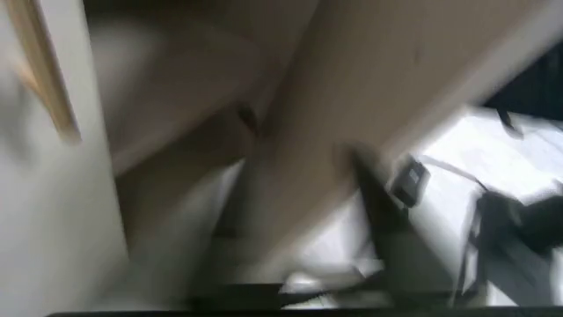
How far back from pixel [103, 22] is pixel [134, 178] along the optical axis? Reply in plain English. Taking pixel [103, 22] as the reference, pixel [134, 178] is farther away by 0.160 m.
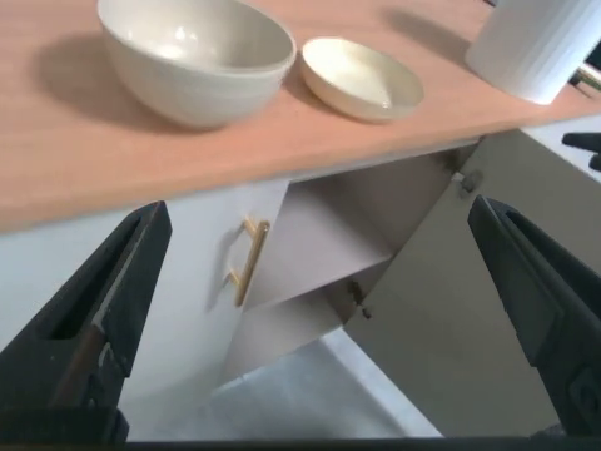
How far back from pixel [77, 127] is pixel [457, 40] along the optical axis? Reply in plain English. Taking pixel [77, 127] as the reference, pixel [457, 40] is farther away by 0.474 m.
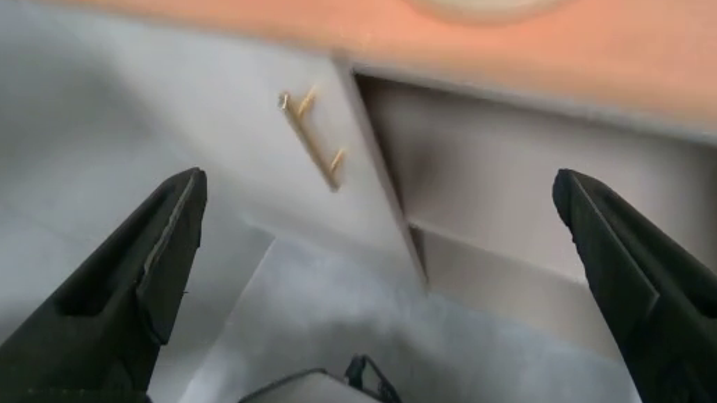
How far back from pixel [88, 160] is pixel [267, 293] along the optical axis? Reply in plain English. Taking pixel [88, 160] as the reference, pixel [267, 293] is farther away by 0.448 m.
